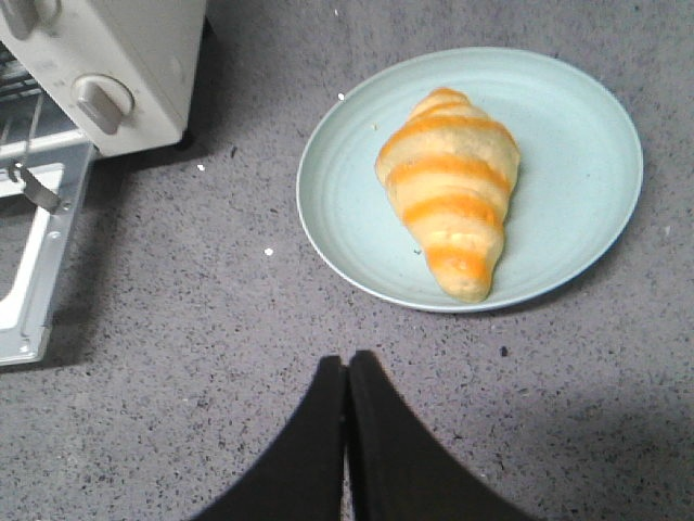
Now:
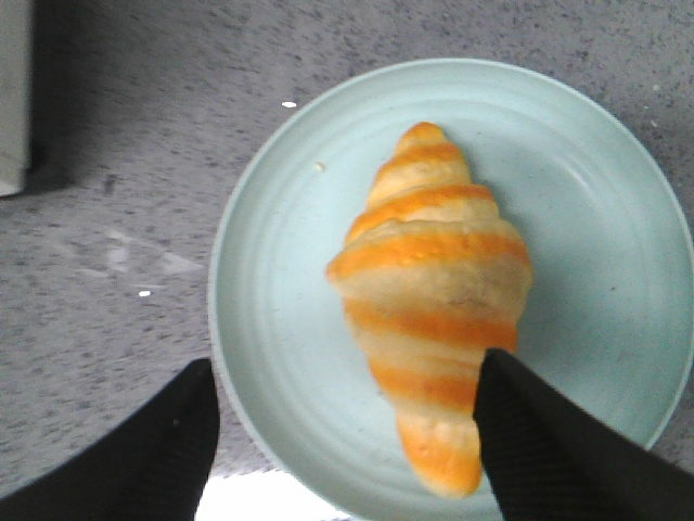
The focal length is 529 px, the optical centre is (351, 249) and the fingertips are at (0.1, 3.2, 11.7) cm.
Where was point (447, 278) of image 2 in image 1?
[452, 136]
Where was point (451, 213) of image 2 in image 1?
[457, 111]
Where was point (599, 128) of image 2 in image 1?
[563, 78]
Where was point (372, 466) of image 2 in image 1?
[411, 293]
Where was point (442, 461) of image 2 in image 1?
[457, 260]
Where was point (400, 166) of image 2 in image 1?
[425, 100]
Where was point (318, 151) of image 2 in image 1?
[372, 116]
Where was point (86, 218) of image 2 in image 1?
[216, 171]
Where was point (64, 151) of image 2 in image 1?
[206, 137]
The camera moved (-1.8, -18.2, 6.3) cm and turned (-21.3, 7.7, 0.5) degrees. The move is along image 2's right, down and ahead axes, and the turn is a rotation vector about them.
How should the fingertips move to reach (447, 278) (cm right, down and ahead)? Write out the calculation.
Same point in image 1: (452, 136)
Lens distortion: small
Corrected for the turn = (452, 136) rotated by (21.3, -7.7, -0.5) degrees = (388, -96)
Disparity in y = -96 − 278 = -374 px
Pixels from centre = -96 − 249 = -345 px
Depth = (focal length × move down − pixels from centre × move ahead) ÷ disparity = (529 × (-18.2) − (-345) × 6.3) ÷ (-374) = (-9627.8 − (-2173.5)) ÷ (-374) = -7454.3 ÷ (-374) = 19.9 cm
Right of the camera = (x − centre x) × depth ÷ focal length = (447 − 351) × 19.9 ÷ 529 = 3.6 cm
Down from the camera = (y − centre y) × depth ÷ focal length = (278 − 249) × 19.9 ÷ 529 = 1.1 cm
From the fingertips = (right, down, depth) − fingertips = (3.6, 1.1, 19.9) − (0.1, 3.2, 11.7) = (3.5, -2.1, 8.2) cm
Between the fingers? no
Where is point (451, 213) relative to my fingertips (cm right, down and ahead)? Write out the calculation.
Same point in image 1: (457, 111)
Lens distortion: small
Corrected for the turn = (457, 111) rotated by (21.3, -7.7, -0.5) degrees = (395, -130)
Disparity in y = -130 − 213 = -343 px
Pixels from centre = -130 − 249 = -379 px
Depth = (focal length × move down − pixels from centre × move ahead) ÷ disparity = (529 × (-18.2) − (-379) × 6.3) ÷ (-343) = (-9627.8 − (-2387.7)) ÷ (-343) = -7240.1 ÷ (-343) = 21.1 cm
Right of the camera = (x − centre x) × depth ÷ focal length = (451 − 351) × 21.1 ÷ 529 = 4.0 cm
Down from the camera = (y − centre y) × depth ÷ focal length = (213 − 249) × 21.1 ÷ 529 = -1.4 cm
From the fingertips = (right, down, depth) − fingertips = (4.0, -1.4, 21.1) − (0.1, 3.2, 11.7) = (3.9, -4.6, 9.4) cm
Between the fingers? no
